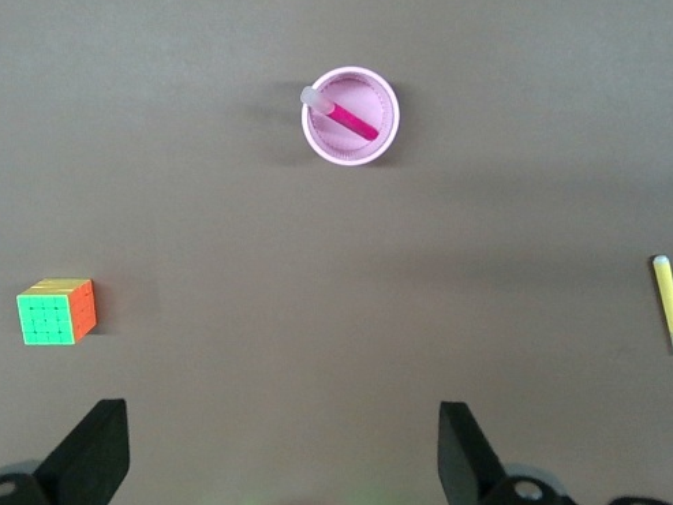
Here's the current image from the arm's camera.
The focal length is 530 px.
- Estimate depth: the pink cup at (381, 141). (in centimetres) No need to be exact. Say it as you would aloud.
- Fifty-one centimetres.
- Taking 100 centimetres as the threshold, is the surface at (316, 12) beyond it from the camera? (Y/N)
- N.
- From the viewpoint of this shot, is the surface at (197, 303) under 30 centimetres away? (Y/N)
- N.
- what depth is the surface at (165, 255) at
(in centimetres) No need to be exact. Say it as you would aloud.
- Sixty-two centimetres.
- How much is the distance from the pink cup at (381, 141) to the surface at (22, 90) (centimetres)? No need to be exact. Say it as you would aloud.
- Forty centimetres.
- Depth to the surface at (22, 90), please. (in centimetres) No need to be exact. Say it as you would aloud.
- Fifty-seven centimetres.
